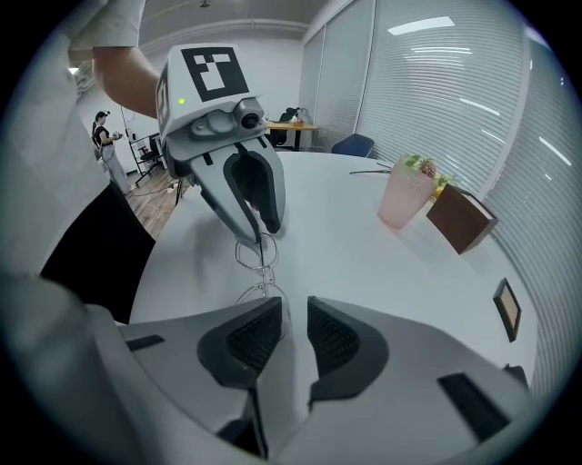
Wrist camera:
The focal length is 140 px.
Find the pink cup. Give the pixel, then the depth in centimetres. (405, 196), 17.2 cm
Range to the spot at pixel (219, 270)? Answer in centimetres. 14.2
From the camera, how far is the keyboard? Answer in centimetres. Not found
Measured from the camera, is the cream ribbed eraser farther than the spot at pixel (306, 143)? Not in this picture
